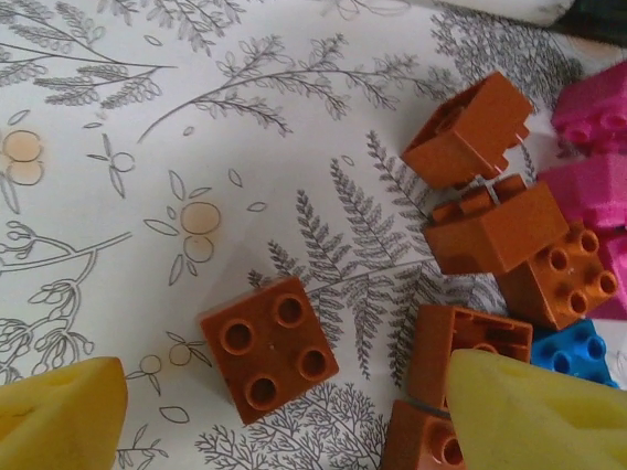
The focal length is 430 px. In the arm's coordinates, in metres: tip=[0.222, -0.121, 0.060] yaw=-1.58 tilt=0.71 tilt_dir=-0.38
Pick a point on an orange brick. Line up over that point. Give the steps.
Orange brick: pixel (268, 348)
Going straight down, the gripper lands at: (254, 359)
Gap right in the image ≈ 0.004 m
Gap up in the image ≈ 0.003 m
Image right, in the arm's axes = (cos(yaw), sin(yaw)) = (cos(-1.58), sin(-1.58)) = (-0.009, -1.000)
Image up, in the arm's axes = (-sin(yaw), cos(yaw)) = (1.000, -0.009)
Move = gap right × image right + gap up × image up = 0.004 × (-0.009, -1.000) + 0.003 × (1.000, -0.009) = (0.003, -0.004) m
Target = tip + move = (0.222, -0.121) + (0.003, -0.004) = (0.225, -0.125) m
Distance to move = √(0.003² + (-0.004)²) = 0.005 m
Lined up already (within 0.02 m)? 0.005 < 0.02, so yes
